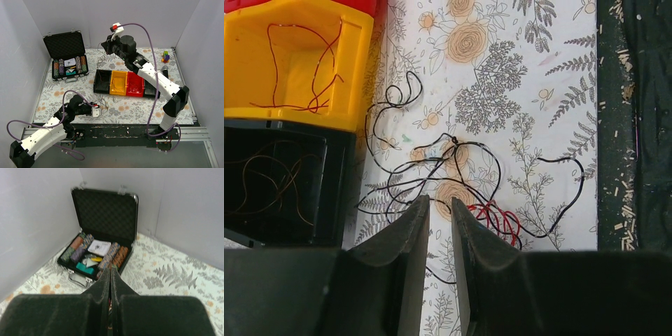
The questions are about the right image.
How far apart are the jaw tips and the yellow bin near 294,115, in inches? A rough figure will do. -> Looks like 7 inches.
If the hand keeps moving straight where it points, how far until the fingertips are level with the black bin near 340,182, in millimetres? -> About 80 millimetres along the axis.
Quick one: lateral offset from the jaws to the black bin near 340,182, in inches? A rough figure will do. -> Just about 4 inches to the left.
